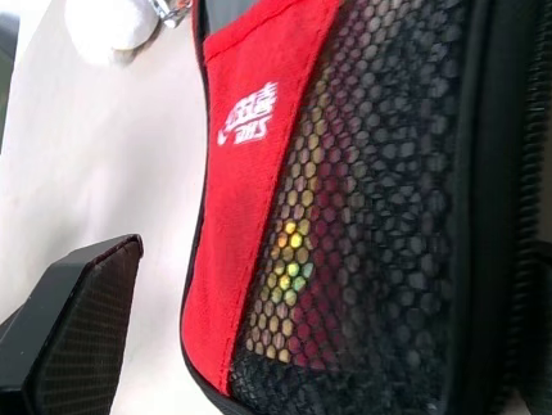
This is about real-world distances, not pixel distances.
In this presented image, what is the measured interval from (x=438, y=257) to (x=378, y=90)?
1.41 inches

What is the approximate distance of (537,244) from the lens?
8.1 centimetres

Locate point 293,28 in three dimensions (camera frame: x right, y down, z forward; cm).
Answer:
(0.5, -4.7, 13.5)

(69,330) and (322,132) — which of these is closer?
(69,330)

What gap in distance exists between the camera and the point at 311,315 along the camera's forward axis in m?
0.101

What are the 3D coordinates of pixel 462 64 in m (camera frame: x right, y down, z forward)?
(0.028, -0.022, 0.078)

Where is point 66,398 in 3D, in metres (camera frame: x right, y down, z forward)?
(-0.028, 0.026, 0.067)

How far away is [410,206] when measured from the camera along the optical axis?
83mm

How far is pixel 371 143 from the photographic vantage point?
0.095 metres

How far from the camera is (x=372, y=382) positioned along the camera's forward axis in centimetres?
8.2

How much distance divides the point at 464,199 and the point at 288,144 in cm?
5.5

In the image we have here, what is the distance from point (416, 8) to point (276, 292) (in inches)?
2.52

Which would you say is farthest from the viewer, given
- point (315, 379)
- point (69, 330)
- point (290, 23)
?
point (290, 23)

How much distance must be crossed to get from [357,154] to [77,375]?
0.062 metres

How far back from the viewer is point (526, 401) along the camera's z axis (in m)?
0.082

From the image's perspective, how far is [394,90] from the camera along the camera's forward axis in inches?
3.65

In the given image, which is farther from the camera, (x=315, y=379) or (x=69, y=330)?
(x=315, y=379)

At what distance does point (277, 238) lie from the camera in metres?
0.118

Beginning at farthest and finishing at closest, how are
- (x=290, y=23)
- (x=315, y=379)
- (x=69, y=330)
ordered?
(x=290, y=23), (x=315, y=379), (x=69, y=330)

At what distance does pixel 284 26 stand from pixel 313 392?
0.314 feet

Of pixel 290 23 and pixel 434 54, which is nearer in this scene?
pixel 434 54

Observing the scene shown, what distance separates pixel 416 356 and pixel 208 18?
0.563ft

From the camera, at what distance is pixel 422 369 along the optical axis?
7.8 cm
